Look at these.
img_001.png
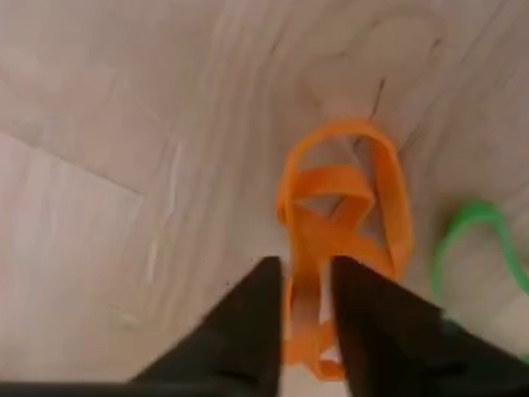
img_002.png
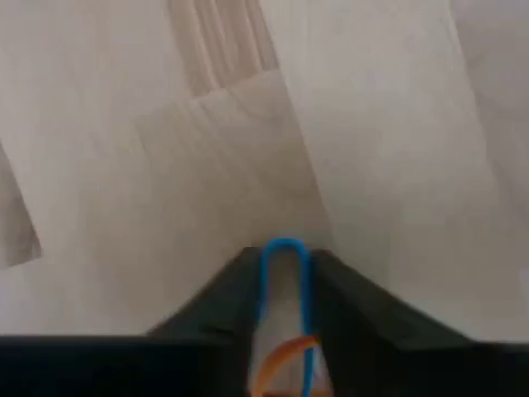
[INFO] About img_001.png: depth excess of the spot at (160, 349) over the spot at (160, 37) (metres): 0.045
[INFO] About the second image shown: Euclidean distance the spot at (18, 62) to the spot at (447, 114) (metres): 0.128
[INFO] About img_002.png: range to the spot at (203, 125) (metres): 0.104
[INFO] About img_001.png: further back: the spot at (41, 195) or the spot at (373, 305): spot at (41, 195)
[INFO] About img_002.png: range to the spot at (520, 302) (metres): 0.100
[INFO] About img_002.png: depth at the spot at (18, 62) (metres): 0.109
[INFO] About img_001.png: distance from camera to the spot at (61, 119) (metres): 0.108
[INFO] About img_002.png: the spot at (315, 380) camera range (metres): 0.110
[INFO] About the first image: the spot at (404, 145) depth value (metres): 0.104
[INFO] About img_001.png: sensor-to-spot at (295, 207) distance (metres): 0.108
